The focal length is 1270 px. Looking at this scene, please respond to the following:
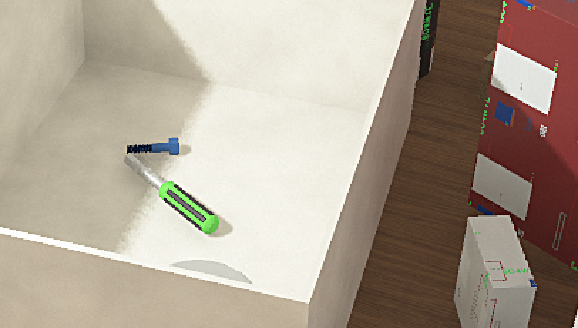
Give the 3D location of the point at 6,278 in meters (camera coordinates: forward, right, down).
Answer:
(0.727, -0.163, 0.066)

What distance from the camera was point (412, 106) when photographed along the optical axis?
107.4 cm

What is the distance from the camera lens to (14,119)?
997mm

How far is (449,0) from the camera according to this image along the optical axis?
1239 millimetres

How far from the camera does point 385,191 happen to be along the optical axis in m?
0.983

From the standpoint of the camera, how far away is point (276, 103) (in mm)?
1091

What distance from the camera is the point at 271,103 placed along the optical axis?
42.94 inches

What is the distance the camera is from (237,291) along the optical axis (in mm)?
684

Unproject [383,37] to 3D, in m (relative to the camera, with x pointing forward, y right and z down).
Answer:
(1.034, 0.077, -0.103)

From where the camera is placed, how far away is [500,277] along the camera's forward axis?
32.54 inches

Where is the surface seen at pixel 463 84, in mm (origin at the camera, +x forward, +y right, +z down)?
(1131, 155, -70)

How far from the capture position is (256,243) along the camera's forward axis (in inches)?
37.55
